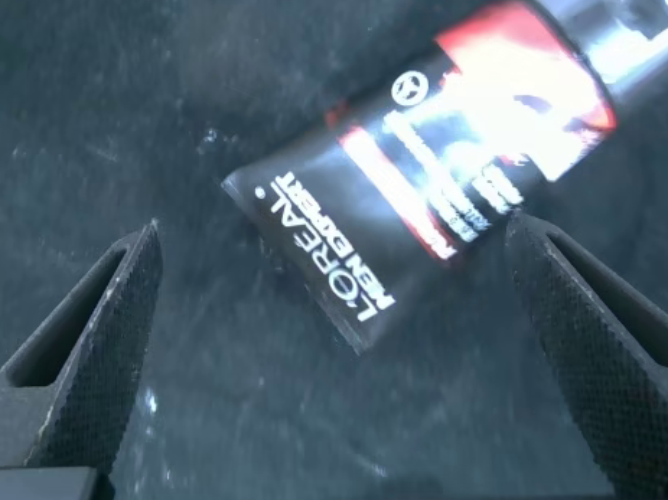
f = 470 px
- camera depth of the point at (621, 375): 8.4 cm.
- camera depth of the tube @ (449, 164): 13.0 cm.
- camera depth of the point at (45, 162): 16.1 cm.
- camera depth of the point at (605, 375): 8.8 cm.
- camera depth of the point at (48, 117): 16.0 cm.
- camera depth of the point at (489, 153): 12.6 cm.
